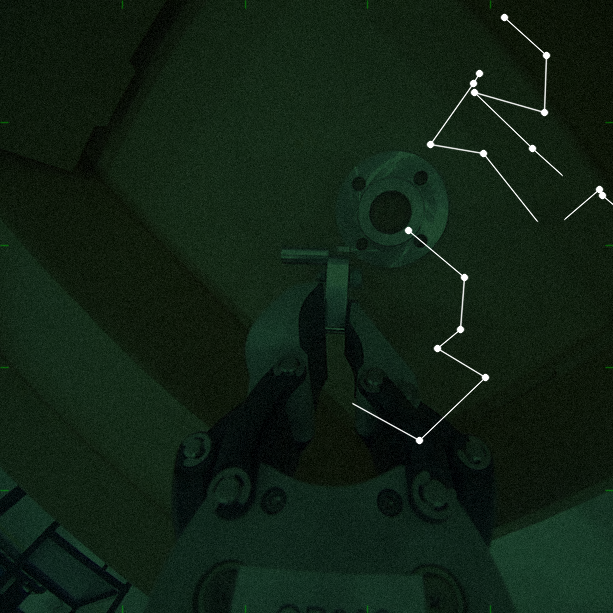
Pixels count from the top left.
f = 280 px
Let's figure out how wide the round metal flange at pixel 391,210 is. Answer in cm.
5.8
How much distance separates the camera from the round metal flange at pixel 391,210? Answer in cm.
14.8
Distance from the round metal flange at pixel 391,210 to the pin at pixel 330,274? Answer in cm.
5.5
